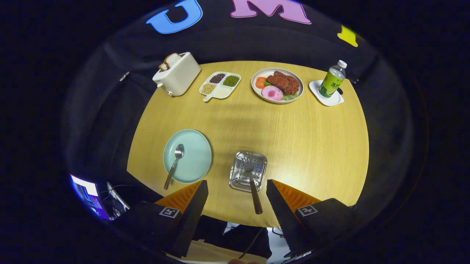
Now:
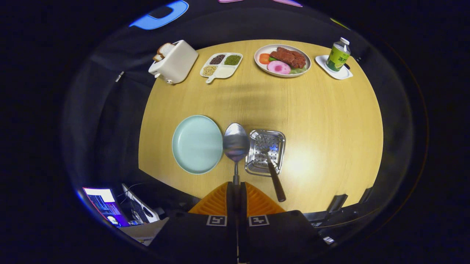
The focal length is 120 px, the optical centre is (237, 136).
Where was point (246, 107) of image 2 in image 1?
[236, 128]
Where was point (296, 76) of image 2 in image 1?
[287, 102]
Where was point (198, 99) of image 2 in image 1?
[193, 115]
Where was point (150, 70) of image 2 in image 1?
[154, 78]
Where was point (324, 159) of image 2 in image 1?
[304, 181]
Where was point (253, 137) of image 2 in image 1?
[239, 157]
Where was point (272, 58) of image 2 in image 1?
[267, 82]
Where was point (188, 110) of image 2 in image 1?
[183, 123]
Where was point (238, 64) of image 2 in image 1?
[236, 86]
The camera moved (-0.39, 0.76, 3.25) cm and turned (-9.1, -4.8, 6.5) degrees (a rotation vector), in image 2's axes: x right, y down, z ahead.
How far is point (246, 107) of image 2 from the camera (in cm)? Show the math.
In image 1: (236, 128)
Lens distortion: too large to triangulate
Depth by eye ~ 35.2 cm
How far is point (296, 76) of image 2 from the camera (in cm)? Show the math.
In image 1: (287, 102)
Lens distortion: too large to triangulate
Depth by eye ~ 30.0 cm
